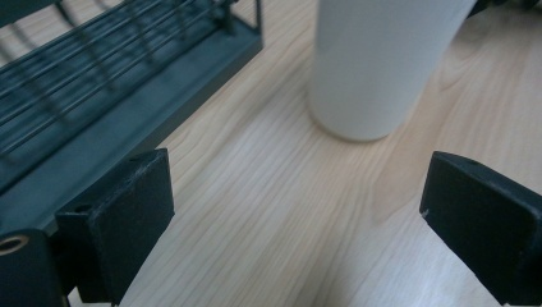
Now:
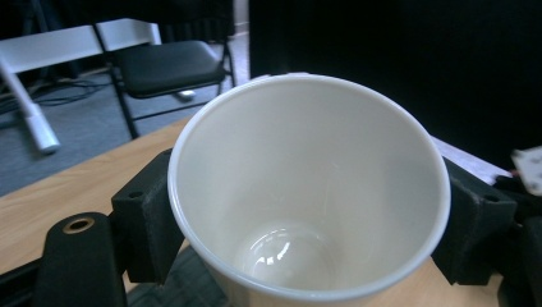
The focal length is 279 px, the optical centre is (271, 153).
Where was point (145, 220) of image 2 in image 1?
on the gripper
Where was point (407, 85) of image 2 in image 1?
out of view
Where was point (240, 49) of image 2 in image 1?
out of view
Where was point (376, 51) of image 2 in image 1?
out of view
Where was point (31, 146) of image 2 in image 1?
out of view
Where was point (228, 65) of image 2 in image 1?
out of view
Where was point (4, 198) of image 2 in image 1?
out of view
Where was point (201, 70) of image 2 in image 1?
out of view
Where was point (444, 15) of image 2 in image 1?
out of view
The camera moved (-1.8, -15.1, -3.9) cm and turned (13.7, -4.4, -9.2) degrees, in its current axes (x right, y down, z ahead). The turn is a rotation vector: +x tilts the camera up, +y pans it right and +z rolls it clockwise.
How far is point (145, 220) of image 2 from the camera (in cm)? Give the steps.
In image 1: it moves with the camera, so can't triangulate
Depth by eye ≈ 6.6 cm
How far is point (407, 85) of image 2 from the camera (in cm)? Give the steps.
In image 1: out of view, so can't triangulate
Depth by eye ≈ 80.6 cm
